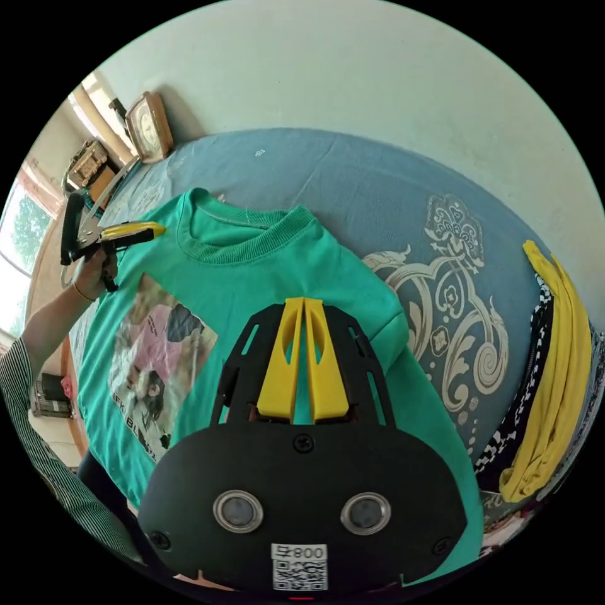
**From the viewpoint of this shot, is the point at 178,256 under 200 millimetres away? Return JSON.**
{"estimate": false}

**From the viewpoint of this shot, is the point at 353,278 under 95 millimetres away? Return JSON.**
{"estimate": false}

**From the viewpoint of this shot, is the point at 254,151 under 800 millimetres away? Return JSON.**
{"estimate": true}

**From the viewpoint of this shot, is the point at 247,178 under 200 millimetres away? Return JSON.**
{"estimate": false}

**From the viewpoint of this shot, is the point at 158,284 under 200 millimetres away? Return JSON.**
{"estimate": false}

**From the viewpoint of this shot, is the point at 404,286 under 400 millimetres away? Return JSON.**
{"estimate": true}

